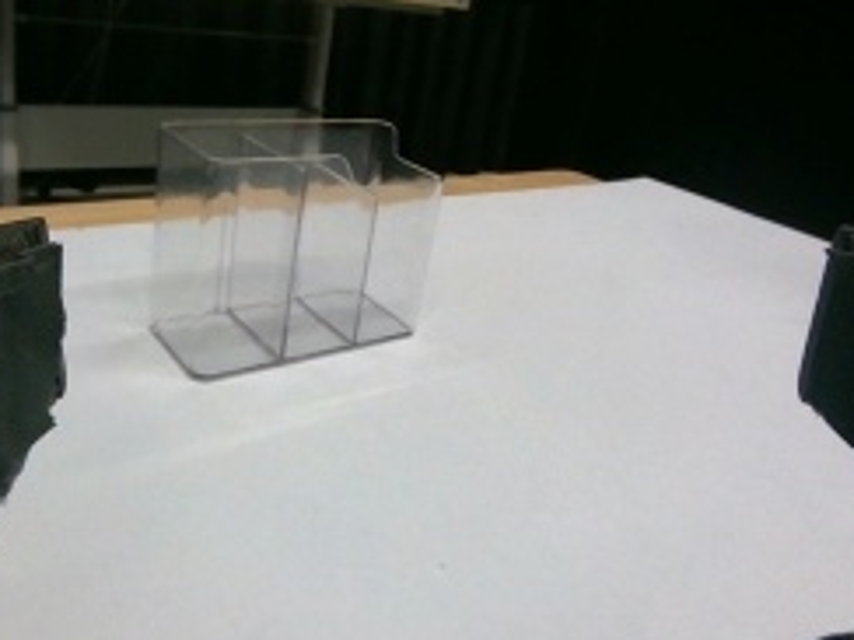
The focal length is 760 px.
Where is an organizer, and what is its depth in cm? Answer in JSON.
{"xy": [295, 239], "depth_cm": 32.2}
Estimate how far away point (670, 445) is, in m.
0.334
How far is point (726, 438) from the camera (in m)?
0.346
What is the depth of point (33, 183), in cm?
205.1
